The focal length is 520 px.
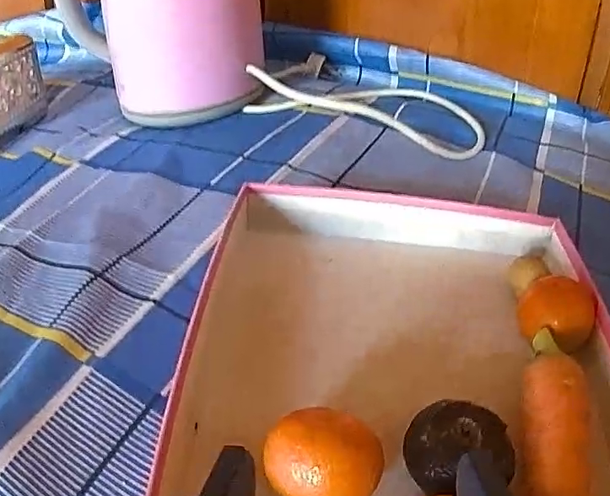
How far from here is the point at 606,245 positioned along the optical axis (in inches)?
12.54

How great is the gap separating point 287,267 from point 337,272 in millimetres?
27

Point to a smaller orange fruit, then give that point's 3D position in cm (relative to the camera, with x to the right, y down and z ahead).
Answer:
(557, 311), at (11.7, 2.7, 22.0)

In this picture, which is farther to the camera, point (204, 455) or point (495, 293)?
point (495, 293)

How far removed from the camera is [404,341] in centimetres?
23.8

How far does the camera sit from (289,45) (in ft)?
1.834

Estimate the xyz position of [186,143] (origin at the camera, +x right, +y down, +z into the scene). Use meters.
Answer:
(-0.097, -0.086, 0.411)

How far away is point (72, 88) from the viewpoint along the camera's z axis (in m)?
0.556

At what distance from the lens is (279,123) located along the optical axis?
0.438m

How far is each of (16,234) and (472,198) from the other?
320mm

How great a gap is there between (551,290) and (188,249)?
19.9 cm

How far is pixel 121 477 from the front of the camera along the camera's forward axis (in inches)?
7.24

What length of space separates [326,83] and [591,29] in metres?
0.282

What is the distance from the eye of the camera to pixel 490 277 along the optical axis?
275 mm

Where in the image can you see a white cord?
(397, 124)

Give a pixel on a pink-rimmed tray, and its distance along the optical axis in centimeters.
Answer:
(207, 325), 21.9 centimeters

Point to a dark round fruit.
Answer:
[456,444]

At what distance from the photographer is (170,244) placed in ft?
0.991

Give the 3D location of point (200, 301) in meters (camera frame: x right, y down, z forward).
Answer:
(-0.044, 0.022, 0.215)

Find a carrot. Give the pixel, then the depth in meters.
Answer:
(557, 435), 0.168 meters

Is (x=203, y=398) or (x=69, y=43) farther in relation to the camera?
(x=69, y=43)

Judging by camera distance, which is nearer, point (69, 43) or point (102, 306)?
point (102, 306)
